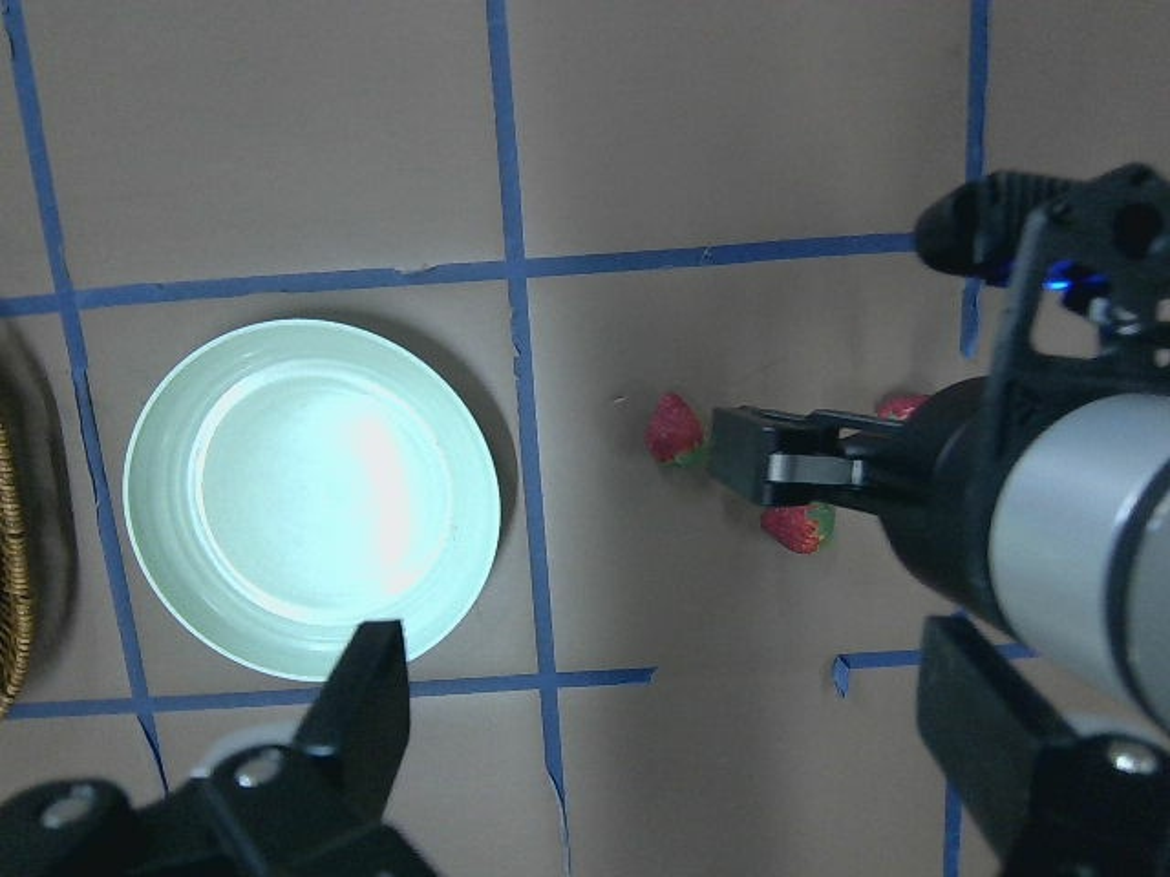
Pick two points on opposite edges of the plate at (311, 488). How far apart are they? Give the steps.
True span ≈ 19.6 cm
Edge pixels: (130, 539), (489, 455)
Span in pixels = √((489 - 130)² + (539 - 455)²) = 369 px
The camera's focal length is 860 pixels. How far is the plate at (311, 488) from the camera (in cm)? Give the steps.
Depth = focal length · true span / span in pixels = 860 · 19.6 / 369 = 45.7 cm
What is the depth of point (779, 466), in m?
0.282
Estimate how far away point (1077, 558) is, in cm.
18.7
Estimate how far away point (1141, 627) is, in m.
0.173
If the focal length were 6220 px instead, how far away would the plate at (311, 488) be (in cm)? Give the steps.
Depth = focal length · true span / span in pixels = 6220 · 19.6 / 369 = 330.4 cm
